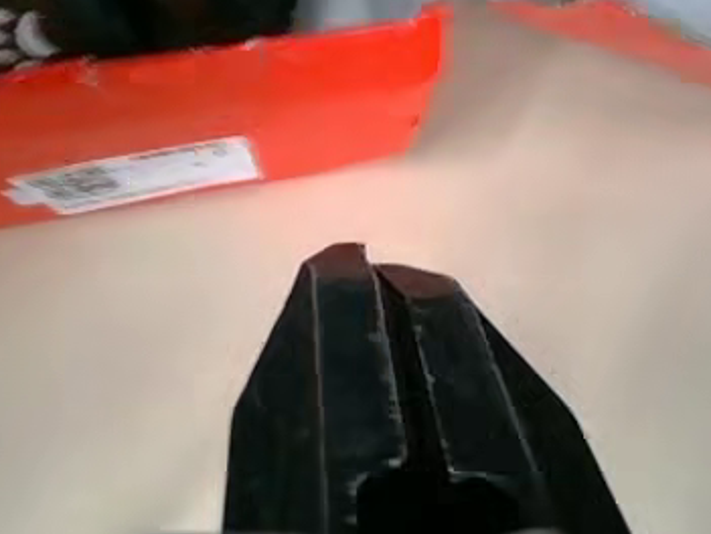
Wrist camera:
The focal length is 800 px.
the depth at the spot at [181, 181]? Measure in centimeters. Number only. 17.7
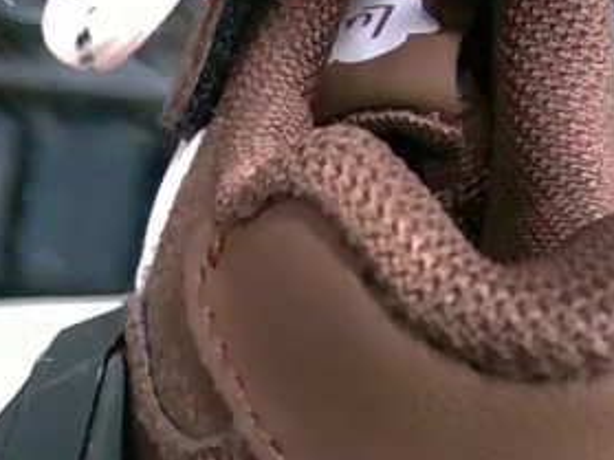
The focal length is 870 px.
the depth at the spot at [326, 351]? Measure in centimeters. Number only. 6.0
